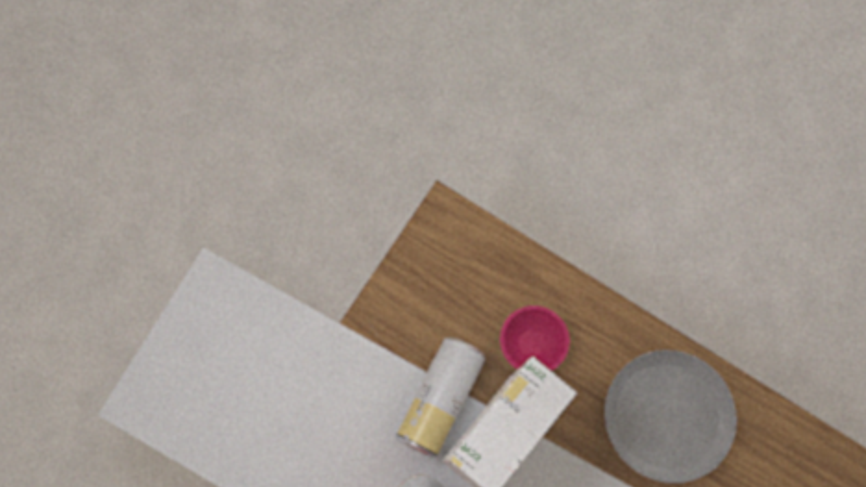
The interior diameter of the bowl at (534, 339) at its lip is 7 cm.
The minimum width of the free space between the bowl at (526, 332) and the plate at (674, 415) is 6 cm.
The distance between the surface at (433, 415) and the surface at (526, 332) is 16 cm.
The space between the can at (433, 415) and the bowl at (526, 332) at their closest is 2 cm.
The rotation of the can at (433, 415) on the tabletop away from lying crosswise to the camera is 63°.
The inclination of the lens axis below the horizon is 75°.
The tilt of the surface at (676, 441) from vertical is 90°.
